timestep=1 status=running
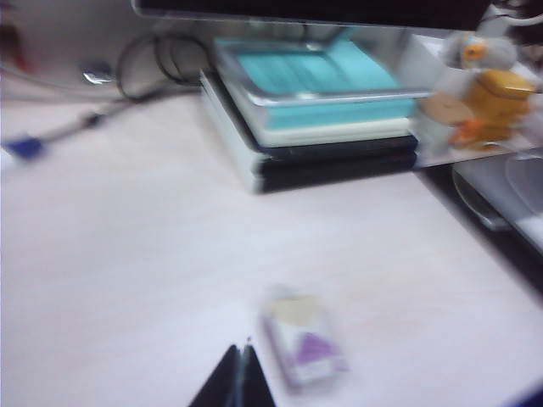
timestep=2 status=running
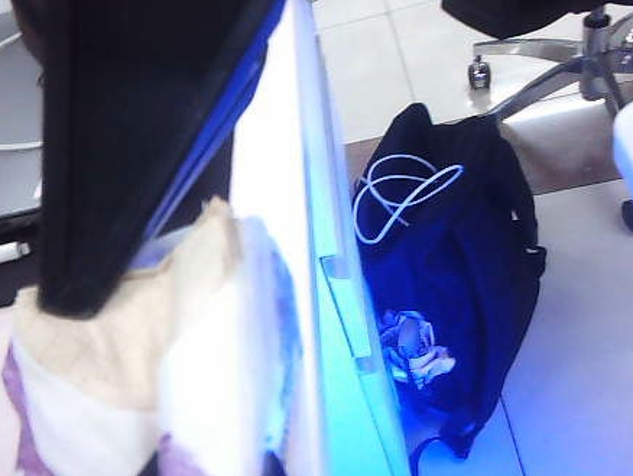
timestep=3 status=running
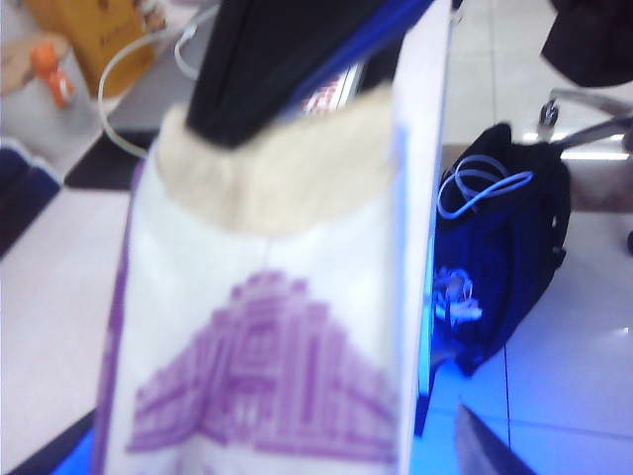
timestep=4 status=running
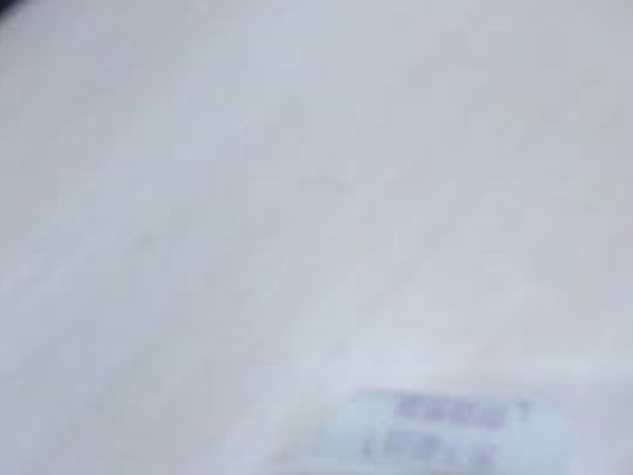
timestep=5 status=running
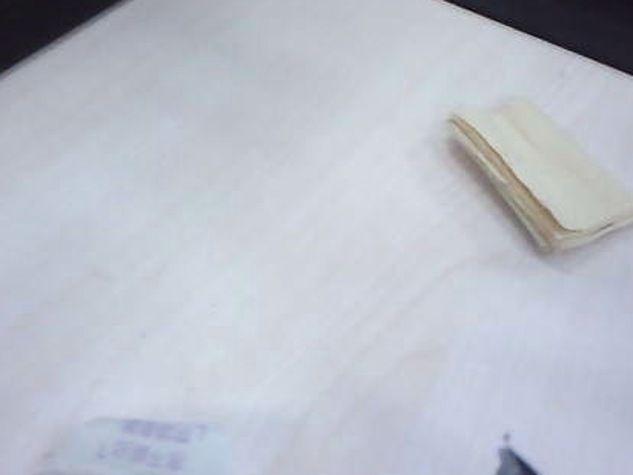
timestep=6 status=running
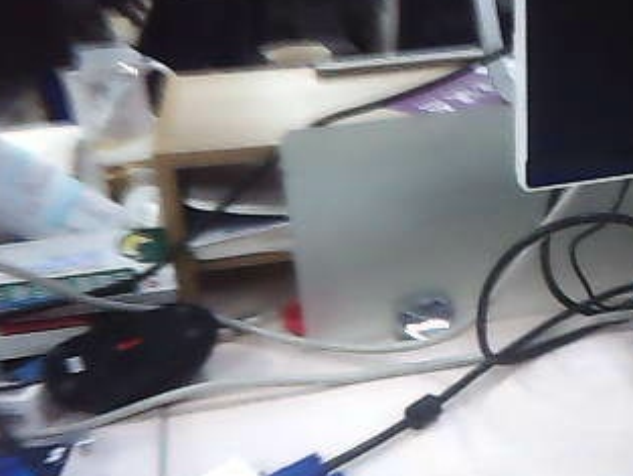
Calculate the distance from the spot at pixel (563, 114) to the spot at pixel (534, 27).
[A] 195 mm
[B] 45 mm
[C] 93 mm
B
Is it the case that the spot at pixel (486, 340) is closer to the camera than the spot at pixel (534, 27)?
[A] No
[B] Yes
A
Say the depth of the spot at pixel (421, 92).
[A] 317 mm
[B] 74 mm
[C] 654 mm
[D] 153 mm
C
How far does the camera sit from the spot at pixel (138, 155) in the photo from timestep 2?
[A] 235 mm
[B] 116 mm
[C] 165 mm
B
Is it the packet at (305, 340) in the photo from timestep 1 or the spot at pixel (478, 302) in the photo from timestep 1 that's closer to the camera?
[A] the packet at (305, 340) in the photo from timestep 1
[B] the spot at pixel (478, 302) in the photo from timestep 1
A
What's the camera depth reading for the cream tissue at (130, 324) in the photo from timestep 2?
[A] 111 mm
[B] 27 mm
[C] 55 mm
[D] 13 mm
A
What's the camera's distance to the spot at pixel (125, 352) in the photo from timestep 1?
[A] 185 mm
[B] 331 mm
B
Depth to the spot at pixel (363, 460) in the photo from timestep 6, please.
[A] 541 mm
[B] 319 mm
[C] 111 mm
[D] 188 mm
A
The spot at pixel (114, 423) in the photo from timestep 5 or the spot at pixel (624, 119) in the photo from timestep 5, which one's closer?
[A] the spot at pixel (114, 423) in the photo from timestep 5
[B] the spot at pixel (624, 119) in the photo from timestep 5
A
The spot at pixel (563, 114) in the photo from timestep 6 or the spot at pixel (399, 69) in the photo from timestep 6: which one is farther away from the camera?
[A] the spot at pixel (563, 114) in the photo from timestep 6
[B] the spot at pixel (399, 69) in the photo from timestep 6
B
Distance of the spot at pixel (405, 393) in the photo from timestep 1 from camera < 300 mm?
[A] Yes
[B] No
B
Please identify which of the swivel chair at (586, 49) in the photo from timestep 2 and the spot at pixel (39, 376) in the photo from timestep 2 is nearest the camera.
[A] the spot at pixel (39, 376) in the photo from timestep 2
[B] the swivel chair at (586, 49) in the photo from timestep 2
A
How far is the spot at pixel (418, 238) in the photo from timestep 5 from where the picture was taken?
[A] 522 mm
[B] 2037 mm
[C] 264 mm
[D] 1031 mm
C
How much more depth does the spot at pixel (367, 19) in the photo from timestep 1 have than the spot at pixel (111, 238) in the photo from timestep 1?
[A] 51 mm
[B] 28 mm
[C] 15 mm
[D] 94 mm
D
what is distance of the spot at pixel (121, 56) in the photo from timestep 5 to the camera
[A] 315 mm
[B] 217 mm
A
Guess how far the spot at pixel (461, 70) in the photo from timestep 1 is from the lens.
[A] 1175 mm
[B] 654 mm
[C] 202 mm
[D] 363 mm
B
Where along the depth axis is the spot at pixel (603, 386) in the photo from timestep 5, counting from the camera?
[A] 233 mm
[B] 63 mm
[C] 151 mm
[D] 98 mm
A
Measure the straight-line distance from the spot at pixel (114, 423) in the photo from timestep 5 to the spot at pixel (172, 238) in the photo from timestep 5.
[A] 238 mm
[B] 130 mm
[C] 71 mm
C
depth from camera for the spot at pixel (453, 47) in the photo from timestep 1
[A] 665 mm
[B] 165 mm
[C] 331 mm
A
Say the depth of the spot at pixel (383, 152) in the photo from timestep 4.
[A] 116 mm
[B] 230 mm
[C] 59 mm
B
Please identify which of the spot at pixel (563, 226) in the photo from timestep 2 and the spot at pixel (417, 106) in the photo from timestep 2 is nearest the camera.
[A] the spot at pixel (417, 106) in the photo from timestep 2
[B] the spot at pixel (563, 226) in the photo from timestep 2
A
